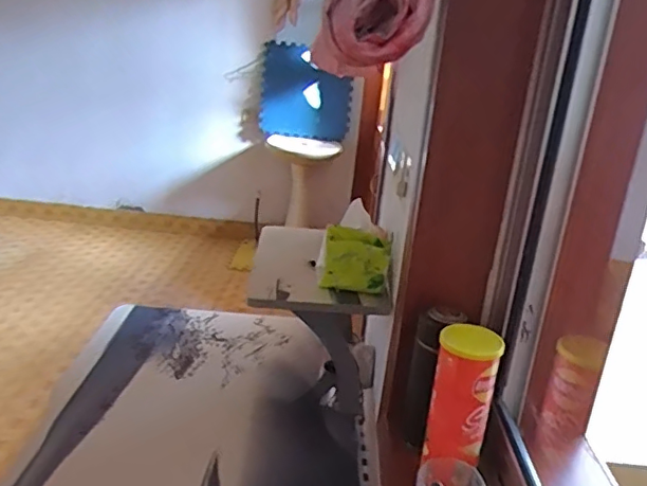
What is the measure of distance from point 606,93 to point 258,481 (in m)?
0.721

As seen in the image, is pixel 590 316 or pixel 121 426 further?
pixel 121 426

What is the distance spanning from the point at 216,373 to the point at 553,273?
2.331 feet

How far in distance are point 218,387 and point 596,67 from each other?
858 mm

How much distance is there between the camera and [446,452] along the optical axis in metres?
0.677

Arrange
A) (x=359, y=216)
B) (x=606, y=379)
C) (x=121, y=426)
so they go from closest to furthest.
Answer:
(x=121, y=426) → (x=359, y=216) → (x=606, y=379)

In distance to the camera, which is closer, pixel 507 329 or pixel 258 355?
pixel 507 329

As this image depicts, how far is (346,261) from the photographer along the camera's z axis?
39.17 inches

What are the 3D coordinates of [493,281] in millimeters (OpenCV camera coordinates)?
(228, 51, 784)

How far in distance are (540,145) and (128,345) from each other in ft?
3.047

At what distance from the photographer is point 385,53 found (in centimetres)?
58.2

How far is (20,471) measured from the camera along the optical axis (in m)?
0.891

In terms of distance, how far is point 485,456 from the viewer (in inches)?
28.34

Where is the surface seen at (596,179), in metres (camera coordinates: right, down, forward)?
(0.349, -0.081, 0.742)

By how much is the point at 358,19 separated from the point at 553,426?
0.499 m

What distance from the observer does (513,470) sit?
697 millimetres

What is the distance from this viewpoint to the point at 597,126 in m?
0.720

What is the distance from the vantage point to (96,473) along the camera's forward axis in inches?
34.29

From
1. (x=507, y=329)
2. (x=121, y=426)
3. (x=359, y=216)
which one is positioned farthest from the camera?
(x=359, y=216)

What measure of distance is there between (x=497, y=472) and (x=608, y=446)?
3.054 ft

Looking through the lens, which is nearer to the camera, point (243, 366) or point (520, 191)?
point (520, 191)

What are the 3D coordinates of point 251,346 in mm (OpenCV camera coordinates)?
(-159, 230, 1313)

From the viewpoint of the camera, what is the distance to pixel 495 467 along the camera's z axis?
70.7 centimetres
